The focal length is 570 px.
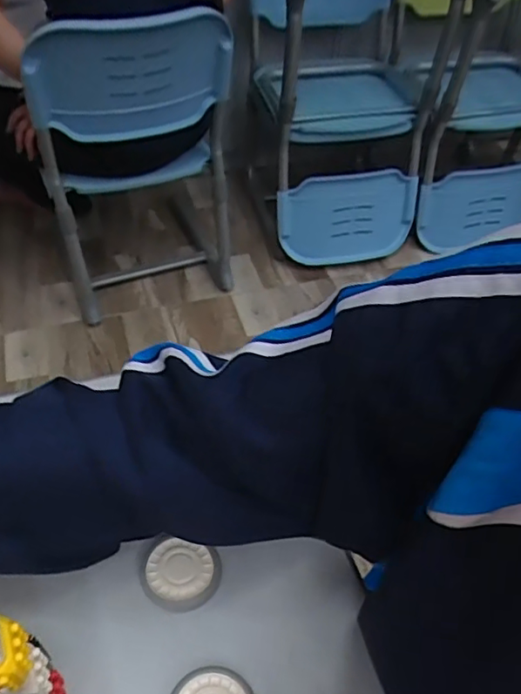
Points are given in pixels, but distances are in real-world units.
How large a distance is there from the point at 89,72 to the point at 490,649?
116.0cm

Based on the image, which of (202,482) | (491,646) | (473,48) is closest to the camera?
(491,646)

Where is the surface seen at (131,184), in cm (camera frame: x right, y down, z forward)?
(-30.7, -37.8, 140.7)

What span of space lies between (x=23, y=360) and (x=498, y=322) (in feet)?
4.526

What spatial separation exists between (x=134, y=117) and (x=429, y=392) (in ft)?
3.704

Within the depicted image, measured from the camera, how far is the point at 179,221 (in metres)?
1.817

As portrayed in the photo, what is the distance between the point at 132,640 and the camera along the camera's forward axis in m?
0.380

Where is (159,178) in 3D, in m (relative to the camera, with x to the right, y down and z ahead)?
(-0.244, -0.401, 1.440)

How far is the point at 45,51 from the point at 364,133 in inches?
30.51

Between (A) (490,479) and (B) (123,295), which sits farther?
(B) (123,295)

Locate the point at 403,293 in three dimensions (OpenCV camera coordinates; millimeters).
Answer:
(63, -23, 257)

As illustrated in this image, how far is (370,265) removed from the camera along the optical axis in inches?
66.92

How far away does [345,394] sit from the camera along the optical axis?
27.5 centimetres

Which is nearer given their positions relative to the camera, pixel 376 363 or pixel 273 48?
pixel 376 363

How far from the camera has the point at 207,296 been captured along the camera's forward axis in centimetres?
157.9

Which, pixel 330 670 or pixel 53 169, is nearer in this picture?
pixel 330 670

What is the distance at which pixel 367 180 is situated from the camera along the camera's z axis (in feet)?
5.128

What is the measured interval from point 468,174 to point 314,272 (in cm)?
47.6

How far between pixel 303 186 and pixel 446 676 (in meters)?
1.419

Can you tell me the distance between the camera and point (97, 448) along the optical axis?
0.970 ft

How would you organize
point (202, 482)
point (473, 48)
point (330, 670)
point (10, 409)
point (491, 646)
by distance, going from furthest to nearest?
point (473, 48) → point (330, 670) → point (10, 409) → point (202, 482) → point (491, 646)

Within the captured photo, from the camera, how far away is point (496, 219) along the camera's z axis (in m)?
1.650

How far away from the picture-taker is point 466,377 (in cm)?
25.0
